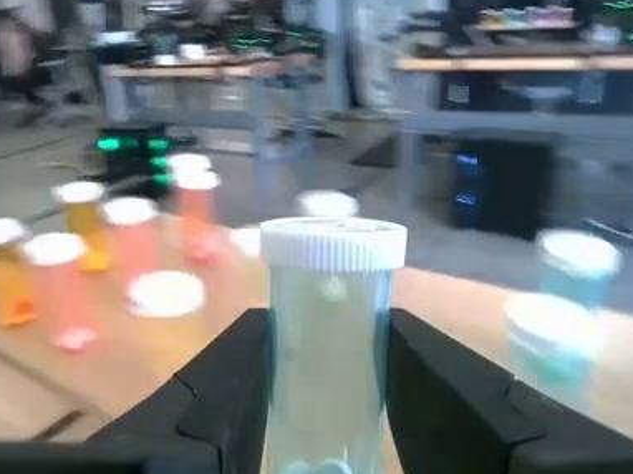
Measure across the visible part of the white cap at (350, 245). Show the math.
Real size ≈ 2.6 cm
Edge pixels: (260, 245), (405, 245)
Size in pixels = 405 - 260 = 145 px
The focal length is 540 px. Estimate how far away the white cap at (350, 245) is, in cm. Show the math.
Distance = focal length * real size / size in pixels = 540 * 2.6 / 145 = 9.7 cm
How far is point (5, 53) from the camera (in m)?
4.913
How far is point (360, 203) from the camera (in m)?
3.330
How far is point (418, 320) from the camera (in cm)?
9.8
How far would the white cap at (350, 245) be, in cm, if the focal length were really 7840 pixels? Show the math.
Distance = focal length * real size / size in pixels = 7840 * 2.6 / 145 = 140.6 cm
